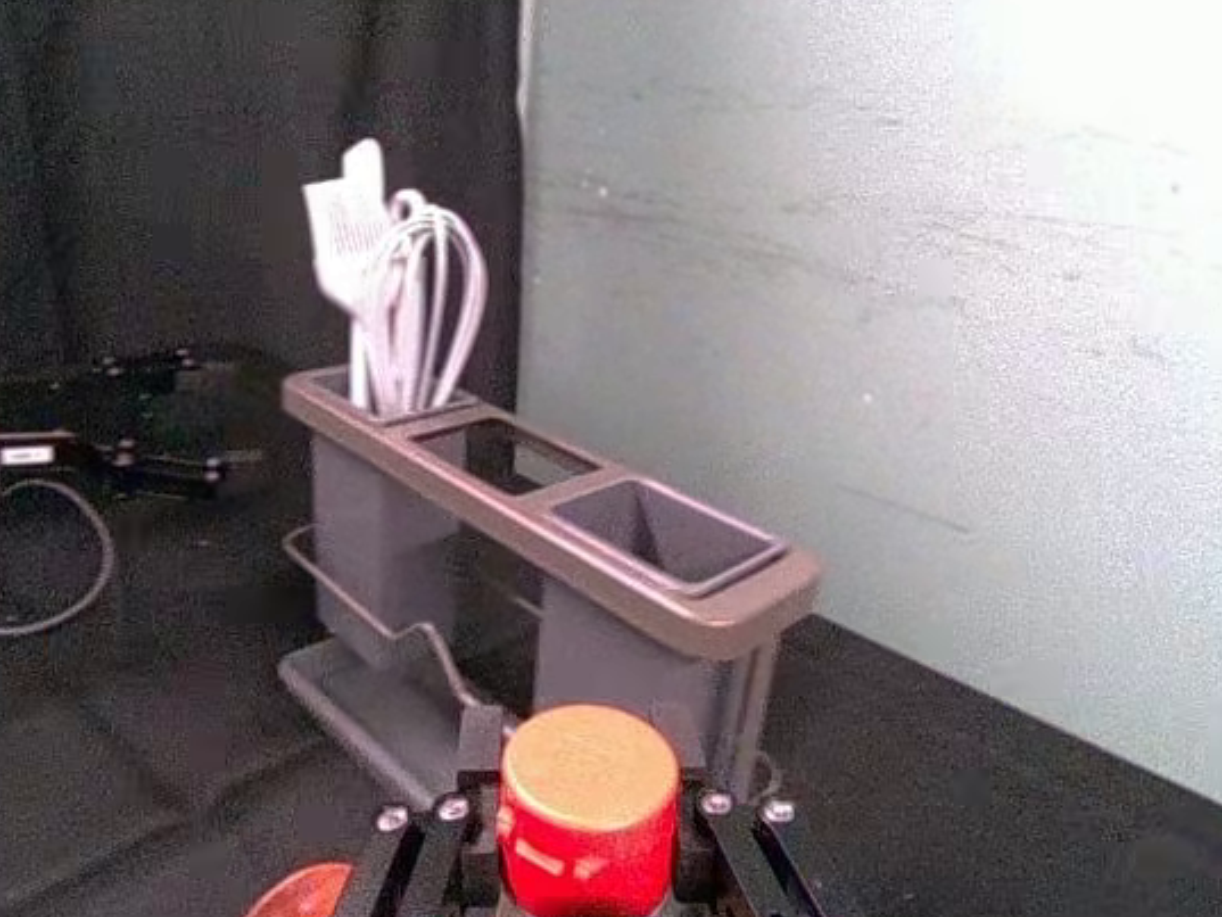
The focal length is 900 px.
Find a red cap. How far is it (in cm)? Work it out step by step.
Position in the image: (590, 774)
Opposite edges: (499, 813), (676, 813)
Span in the image = 676 - 499 = 177 px
Physical span ≈ 2.5 cm
Depth = focal length × physical span / span in the image = 900 × 2.5 / 177 = 12.7 cm
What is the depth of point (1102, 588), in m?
0.691
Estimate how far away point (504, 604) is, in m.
0.530
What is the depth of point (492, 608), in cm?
52.4
